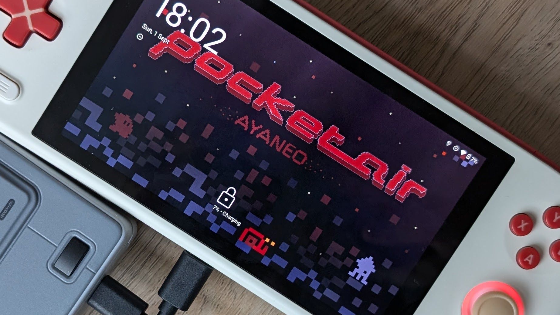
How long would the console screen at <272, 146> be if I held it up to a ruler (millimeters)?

approx. 137 millimeters

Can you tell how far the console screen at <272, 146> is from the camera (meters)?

approx. 0.276 meters

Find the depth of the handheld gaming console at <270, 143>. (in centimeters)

approx. 27.6 centimeters

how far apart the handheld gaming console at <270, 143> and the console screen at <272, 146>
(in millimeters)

approx. 1 millimeter

